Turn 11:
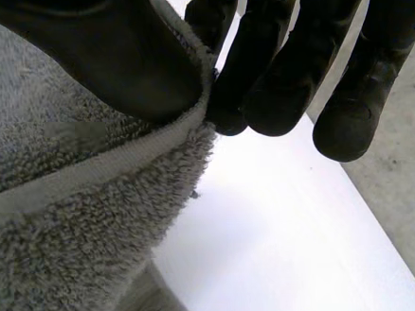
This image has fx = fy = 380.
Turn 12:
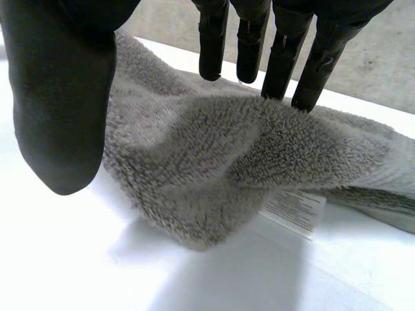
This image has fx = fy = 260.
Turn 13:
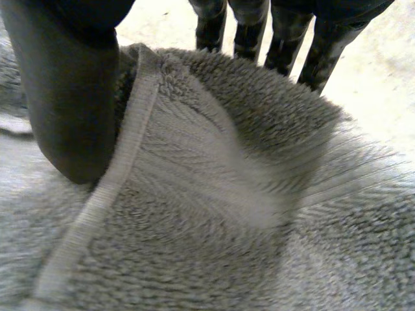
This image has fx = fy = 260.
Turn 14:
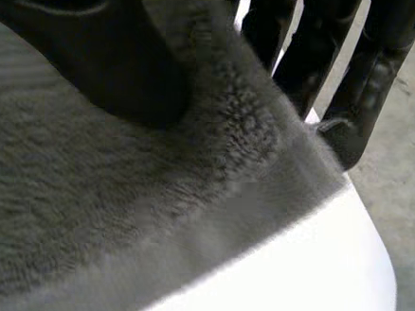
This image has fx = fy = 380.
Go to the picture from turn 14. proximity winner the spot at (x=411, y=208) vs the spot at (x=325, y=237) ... the spot at (x=325, y=237)
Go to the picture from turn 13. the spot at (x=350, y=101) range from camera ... 54.8 cm
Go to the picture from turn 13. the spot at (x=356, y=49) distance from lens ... 51.8 cm
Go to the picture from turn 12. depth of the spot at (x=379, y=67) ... 53.5 cm
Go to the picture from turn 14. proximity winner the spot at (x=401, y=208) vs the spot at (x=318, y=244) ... the spot at (x=318, y=244)
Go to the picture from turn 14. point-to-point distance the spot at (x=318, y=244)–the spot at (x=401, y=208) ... 21.2 cm
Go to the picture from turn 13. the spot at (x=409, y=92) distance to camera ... 50.1 cm
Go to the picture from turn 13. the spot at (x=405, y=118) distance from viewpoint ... 51.7 cm
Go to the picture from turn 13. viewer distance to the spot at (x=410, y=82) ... 49.6 cm
